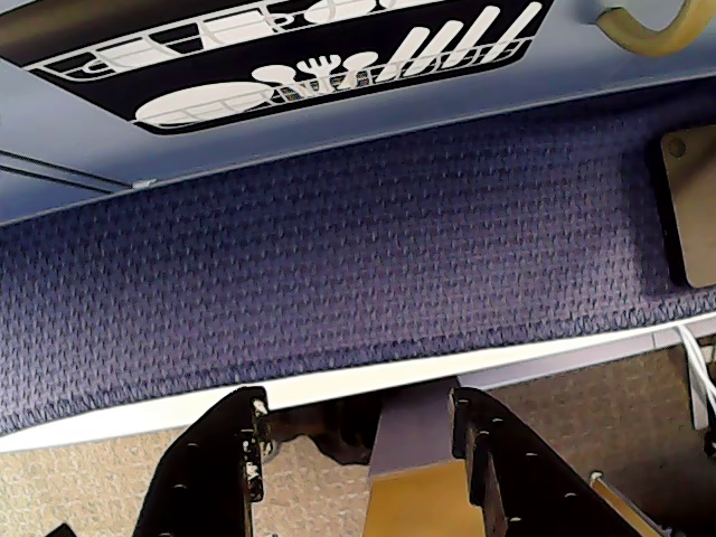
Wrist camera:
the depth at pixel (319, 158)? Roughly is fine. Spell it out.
thirty-three centimetres
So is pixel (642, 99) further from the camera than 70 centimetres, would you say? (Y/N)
N
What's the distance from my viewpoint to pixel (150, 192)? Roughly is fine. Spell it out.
thirty-three centimetres
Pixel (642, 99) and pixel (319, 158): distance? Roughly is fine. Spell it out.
fifteen centimetres
